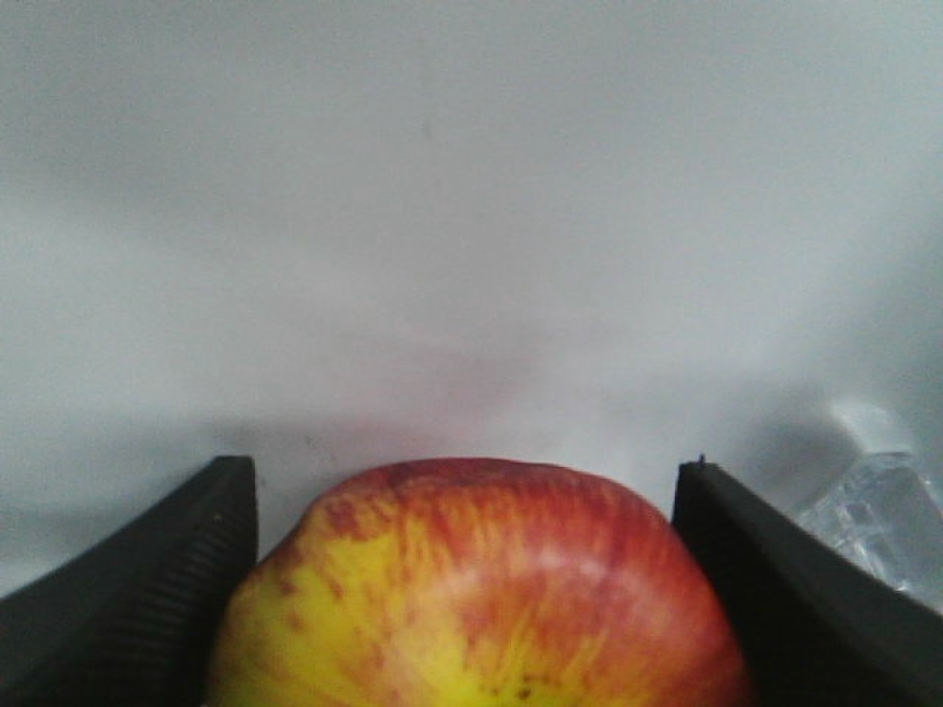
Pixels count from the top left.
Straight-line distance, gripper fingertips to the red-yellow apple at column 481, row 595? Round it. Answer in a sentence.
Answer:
Measured from the fingertips, the red-yellow apple at column 481, row 595 is 3 cm away.
